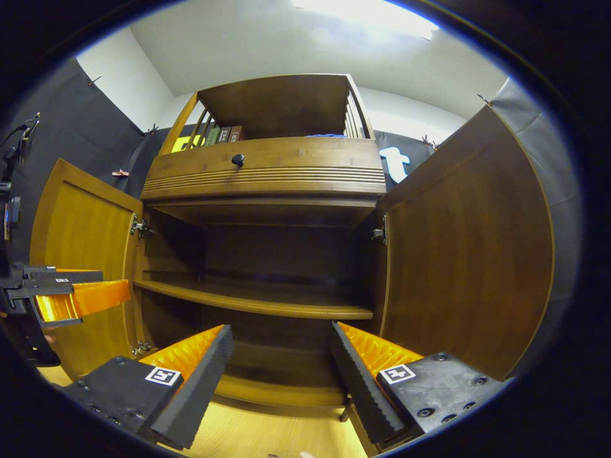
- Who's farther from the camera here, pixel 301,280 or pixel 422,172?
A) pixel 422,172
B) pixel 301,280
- B
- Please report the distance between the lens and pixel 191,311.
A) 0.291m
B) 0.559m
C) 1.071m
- B
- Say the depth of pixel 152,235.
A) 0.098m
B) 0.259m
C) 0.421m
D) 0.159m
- C
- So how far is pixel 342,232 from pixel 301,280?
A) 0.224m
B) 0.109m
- A
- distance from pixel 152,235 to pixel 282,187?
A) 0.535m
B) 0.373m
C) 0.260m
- B
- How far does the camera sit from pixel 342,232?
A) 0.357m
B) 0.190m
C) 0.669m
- C
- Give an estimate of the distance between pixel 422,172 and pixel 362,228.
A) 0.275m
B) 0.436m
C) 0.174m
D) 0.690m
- A
